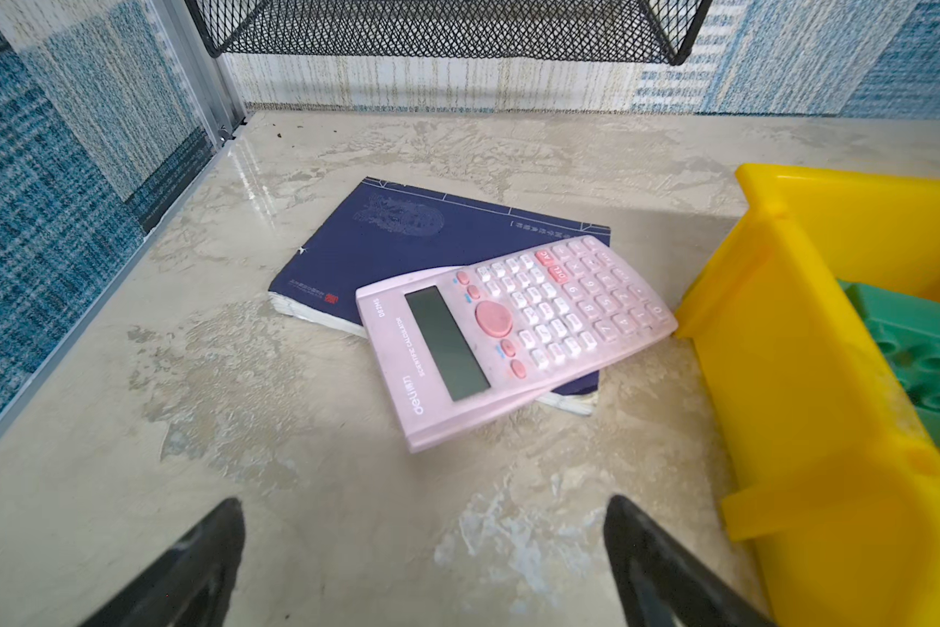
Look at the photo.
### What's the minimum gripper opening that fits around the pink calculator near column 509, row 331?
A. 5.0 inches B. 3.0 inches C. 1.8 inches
B

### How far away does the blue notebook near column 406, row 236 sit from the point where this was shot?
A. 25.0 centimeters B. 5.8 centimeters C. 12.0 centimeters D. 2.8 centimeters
A

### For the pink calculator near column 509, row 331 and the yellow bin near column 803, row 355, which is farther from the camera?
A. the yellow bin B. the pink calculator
B

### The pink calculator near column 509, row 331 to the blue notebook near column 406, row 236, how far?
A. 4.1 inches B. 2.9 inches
A

